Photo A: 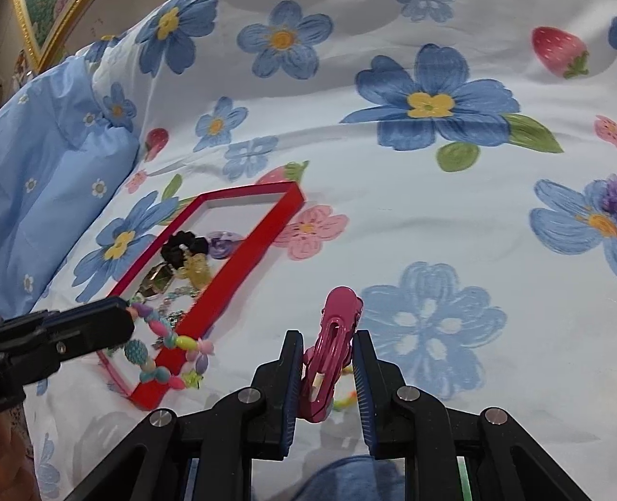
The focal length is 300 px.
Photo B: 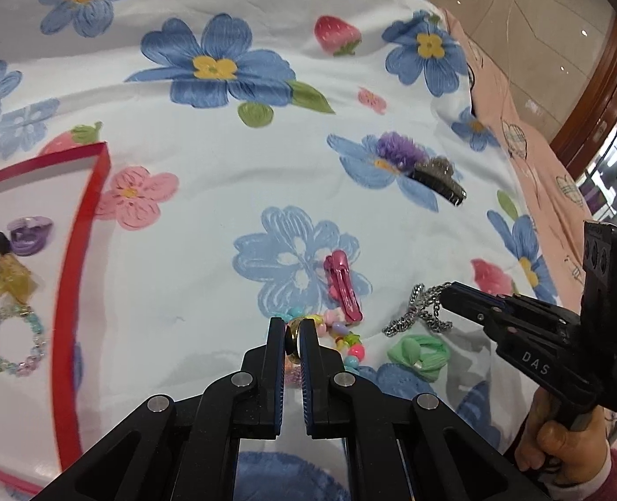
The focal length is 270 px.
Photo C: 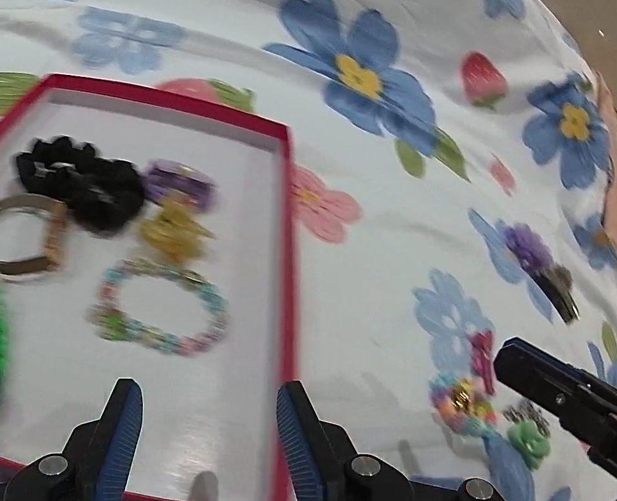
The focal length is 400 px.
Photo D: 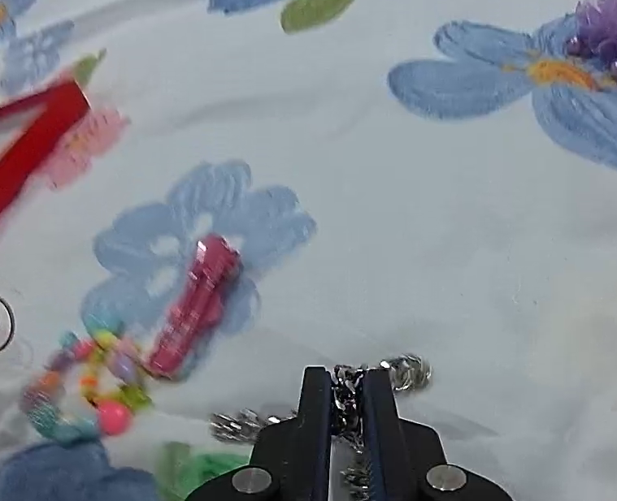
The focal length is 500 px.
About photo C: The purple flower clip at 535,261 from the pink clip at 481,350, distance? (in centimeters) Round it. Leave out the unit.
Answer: 24
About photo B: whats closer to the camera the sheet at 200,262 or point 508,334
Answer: point 508,334
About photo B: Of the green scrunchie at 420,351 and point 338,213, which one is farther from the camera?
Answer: point 338,213
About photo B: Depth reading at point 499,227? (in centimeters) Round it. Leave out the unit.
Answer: 45
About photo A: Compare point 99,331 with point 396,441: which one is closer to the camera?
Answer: point 396,441
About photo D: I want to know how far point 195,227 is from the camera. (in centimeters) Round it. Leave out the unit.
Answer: 23
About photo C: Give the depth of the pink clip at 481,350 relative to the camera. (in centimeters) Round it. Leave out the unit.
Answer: 31
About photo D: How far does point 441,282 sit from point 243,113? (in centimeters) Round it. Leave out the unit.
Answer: 16
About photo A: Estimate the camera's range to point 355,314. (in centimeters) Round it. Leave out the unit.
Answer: 12
